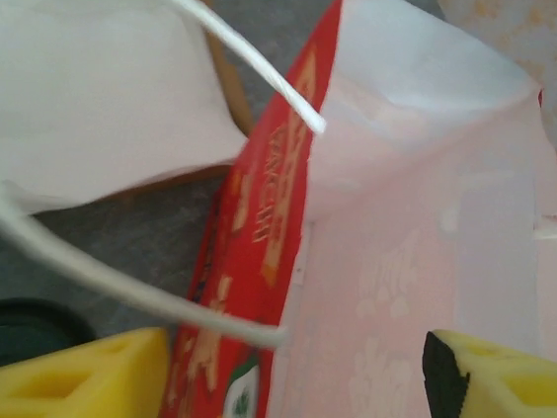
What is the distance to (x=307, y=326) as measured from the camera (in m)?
0.34

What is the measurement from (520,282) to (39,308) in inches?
9.68

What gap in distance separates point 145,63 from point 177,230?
0.16 meters

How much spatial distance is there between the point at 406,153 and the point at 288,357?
8.30 inches

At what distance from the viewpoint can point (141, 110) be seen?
0.35 metres

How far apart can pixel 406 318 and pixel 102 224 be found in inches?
10.34

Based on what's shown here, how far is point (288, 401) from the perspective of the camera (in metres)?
0.33

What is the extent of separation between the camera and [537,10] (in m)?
0.57

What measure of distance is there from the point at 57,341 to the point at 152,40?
0.29 metres

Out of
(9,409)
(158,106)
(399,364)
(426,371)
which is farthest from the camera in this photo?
(158,106)

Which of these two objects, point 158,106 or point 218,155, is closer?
point 218,155

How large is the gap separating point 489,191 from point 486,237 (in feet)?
0.08

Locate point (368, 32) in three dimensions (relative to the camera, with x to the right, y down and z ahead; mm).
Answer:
(41, -80, 175)

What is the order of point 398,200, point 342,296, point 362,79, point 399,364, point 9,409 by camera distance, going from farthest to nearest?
point 342,296 > point 398,200 > point 399,364 > point 362,79 > point 9,409

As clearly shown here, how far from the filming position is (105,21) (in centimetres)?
37.1

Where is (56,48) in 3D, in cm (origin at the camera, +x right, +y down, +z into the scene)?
(-19.2, -13.9, 33.8)

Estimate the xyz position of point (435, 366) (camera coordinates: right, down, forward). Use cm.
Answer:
(3.5, 3.5, 8.5)

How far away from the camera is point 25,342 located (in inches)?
7.96

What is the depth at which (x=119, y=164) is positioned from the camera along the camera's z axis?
0.995ft

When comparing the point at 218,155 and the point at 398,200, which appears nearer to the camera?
the point at 398,200

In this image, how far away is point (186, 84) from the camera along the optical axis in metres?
0.38

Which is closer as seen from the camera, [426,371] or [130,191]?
[426,371]

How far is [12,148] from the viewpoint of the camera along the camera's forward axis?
281 mm
